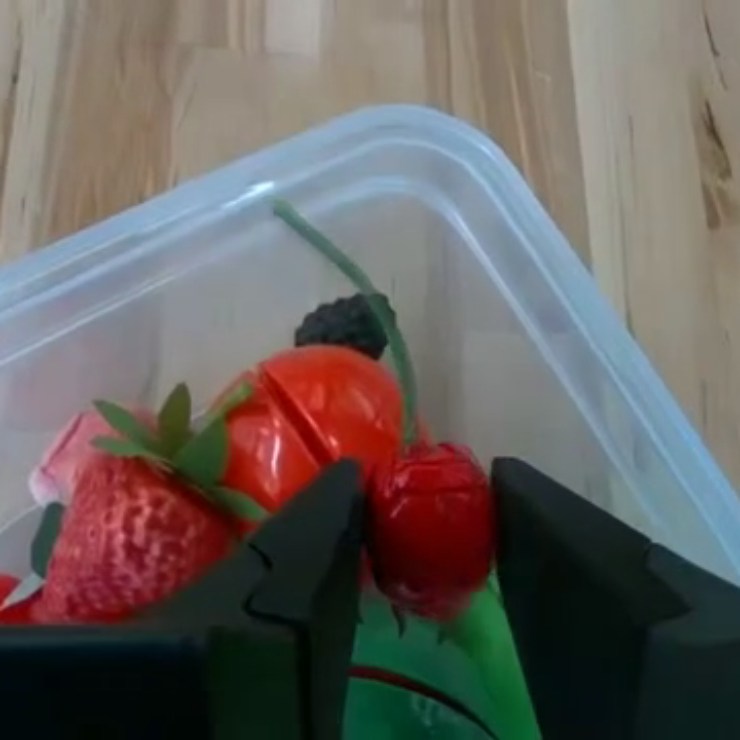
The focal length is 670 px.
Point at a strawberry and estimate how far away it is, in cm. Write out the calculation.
Pixel: (428, 496)
Edges: (430, 445), (430, 617)
Span in pixels = 617 − 445 = 172 px
Physical span ≈ 2.5 cm
Distance from the camera = focal length × physical span / span in pixels = 670 × 2.5 / 172 = 9.7 cm
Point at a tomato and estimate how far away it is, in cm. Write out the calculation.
Pixel: (319, 414)
Edges: (229, 450), (396, 385)
Span in pixels = √((396 − 229)² + (450 − 385)²) = 179 px
Physical span ≈ 3.7 cm
Distance from the camera = focal length × physical span / span in pixels = 670 × 3.7 / 179 = 13.8 cm
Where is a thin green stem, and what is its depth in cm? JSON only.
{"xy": [282, 208], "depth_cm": 19.8}
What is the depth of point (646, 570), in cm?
6.8
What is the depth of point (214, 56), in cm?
20.6
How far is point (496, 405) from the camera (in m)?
0.196
